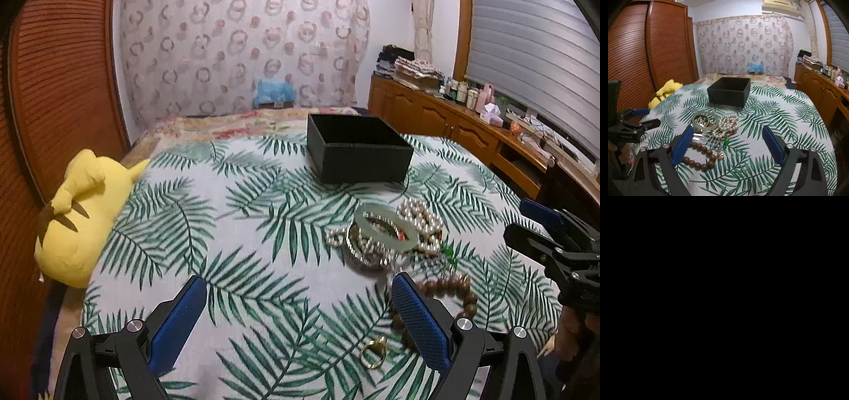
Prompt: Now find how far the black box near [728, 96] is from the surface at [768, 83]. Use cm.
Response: About 109.4 centimeters.

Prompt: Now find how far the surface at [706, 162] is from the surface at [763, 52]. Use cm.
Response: About 219.7 centimeters.

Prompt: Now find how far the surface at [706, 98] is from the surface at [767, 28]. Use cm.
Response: About 212.5 centimeters.

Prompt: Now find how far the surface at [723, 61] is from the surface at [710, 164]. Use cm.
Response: About 227.0 centimeters.

